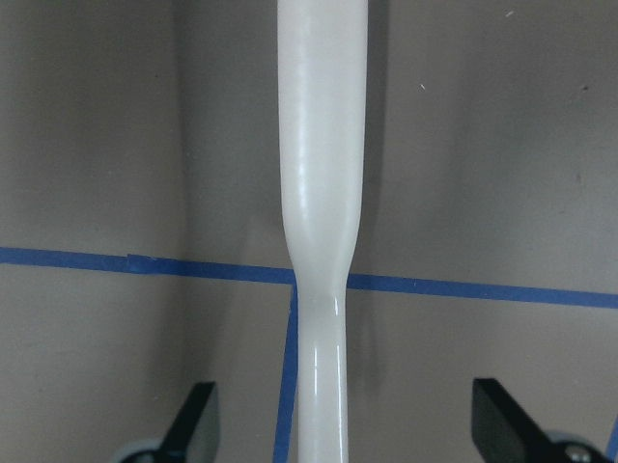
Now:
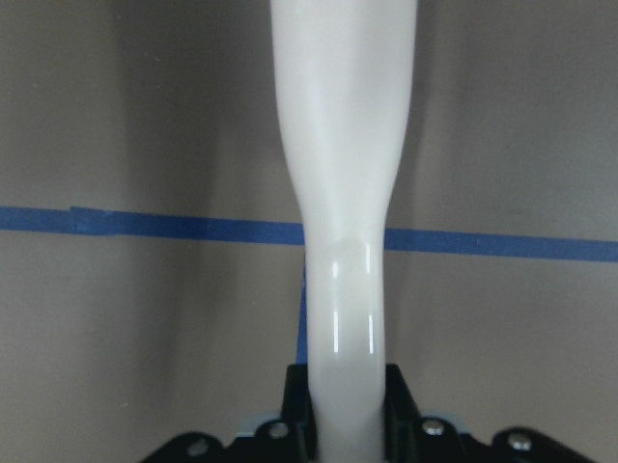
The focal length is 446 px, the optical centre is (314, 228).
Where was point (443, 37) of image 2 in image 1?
[390, 147]
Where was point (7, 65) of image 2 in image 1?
[92, 157]
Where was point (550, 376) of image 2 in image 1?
[470, 383]
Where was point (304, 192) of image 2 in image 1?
[294, 257]
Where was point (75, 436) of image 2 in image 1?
[116, 422]
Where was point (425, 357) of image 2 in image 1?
[378, 367]
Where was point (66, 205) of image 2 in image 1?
[124, 253]
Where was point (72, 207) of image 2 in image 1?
[129, 254]
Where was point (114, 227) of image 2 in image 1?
[158, 268]
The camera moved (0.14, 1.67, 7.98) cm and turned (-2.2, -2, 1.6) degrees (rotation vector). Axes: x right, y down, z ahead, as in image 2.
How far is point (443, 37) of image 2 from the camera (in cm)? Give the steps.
Same point in image 1: (390, 147)
Lens distortion: small
Corrected for the turn = (390, 147) rotated by (2.2, 2, -1.6) degrees = (404, 126)
Disparity in y = 126 − 37 = 89 px
Pixels from centre = 126 − 228 = -102 px
Depth = (focal length × move down − pixels from centre × move ahead) ÷ disparity = (446 × 1.67 − (-102) × 7.98) ÷ 89 = (744.82 − (-813.96)) ÷ 89 = 1558.78 ÷ 89 = 17.5 cm
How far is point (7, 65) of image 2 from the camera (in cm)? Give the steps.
Same point in image 1: (92, 157)
Lens distortion: small
Corrected for the turn = (92, 157) rotated by (2.2, 2, -1.6) degrees = (108, 147)
Disparity in x = 108 − 7 = 101 px
Pixels from centre = 108 − 314 = -206 px
Depth = (focal length × move right − pixels from centre × move ahead) ÷ disparity = (446 × 0.14 − (-206) × 7.98) ÷ 101 = (62.44 − (-1643.88)) ÷ 101 = 1706.32 ÷ 101 = 16.9 cm
